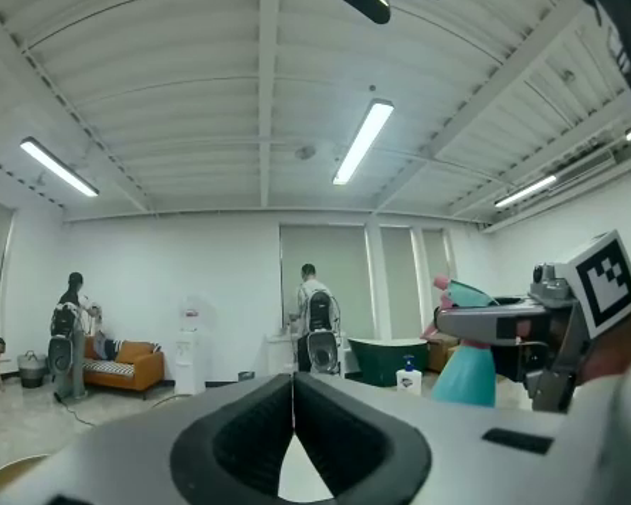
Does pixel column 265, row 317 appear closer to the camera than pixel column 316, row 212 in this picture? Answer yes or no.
yes

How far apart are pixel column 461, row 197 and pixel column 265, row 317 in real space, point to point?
about 3.95 metres

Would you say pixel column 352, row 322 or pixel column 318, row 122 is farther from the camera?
pixel column 352, row 322

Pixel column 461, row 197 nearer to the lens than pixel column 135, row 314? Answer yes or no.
no

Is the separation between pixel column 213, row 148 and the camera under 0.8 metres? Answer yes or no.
no

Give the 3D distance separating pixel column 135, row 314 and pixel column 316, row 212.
about 3.28 metres

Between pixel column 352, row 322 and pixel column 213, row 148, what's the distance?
about 3.08 metres

